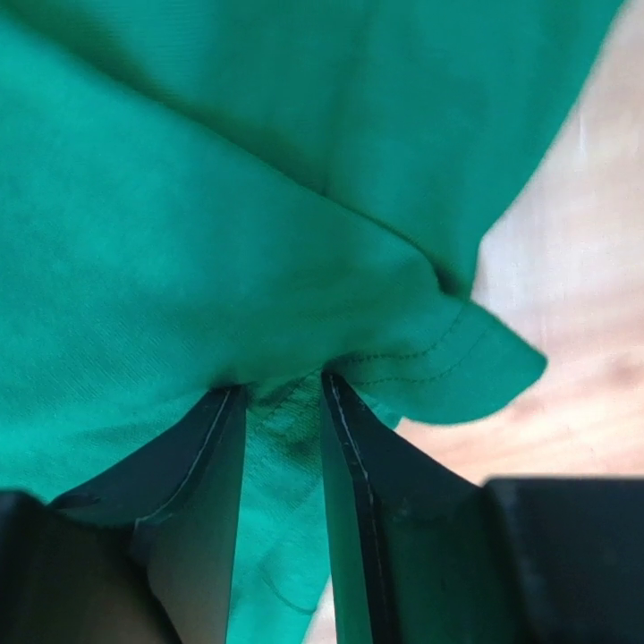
What distance lies between the green cloth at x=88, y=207 and the tips of the gripper? Tell me briefly.
=> About 2.5 inches.
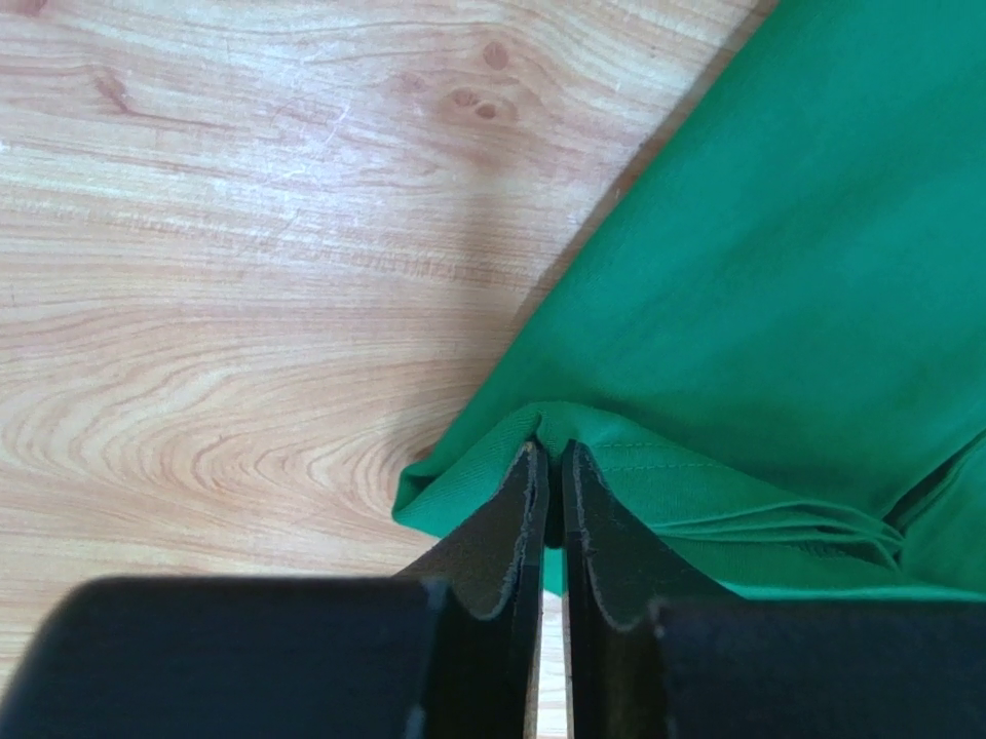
What distance lies between the green fabric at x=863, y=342 and the tips of the gripper? Tell me briefly.
=> About 3.9 inches.
